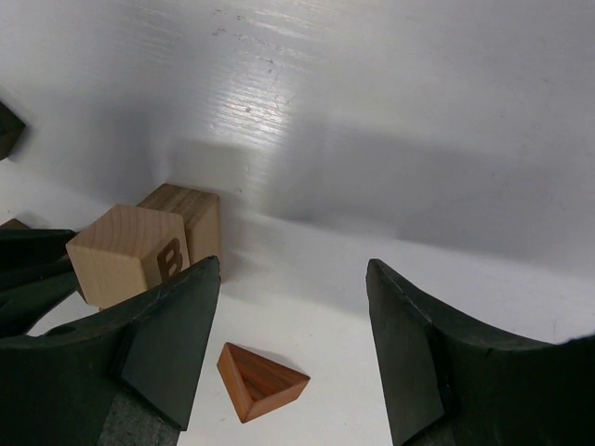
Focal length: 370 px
So how far away from us is pixel (177, 31) in this picture (millimeters)? No need to be exact.
137
I want to know how far pixel (177, 31) is from pixel (207, 187). Use millimeters. No need to be exact.
66
Out of pixel (231, 383) and pixel (303, 106), which one is the farther away?
pixel (231, 383)
distance camera pixel (207, 187)
Use millimeters. No need to be exact.
172
Camera distance of pixel (383, 161) (millimeters)? No need to be exact.
147
